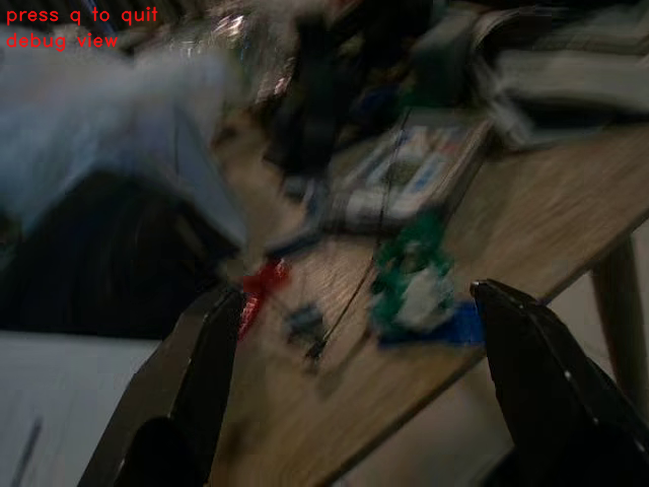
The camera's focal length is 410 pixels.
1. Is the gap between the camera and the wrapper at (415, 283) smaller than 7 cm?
nope
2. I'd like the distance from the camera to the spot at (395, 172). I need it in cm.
about 24.3 cm
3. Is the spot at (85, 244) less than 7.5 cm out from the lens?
nope
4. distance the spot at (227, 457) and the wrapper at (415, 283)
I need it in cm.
about 10.0 cm
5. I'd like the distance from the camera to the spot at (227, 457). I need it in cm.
about 15.8 cm
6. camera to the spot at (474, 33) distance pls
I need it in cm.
about 27.7 cm
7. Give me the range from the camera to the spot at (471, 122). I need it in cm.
about 25.1 cm
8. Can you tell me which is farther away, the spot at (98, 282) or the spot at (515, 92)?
the spot at (515, 92)
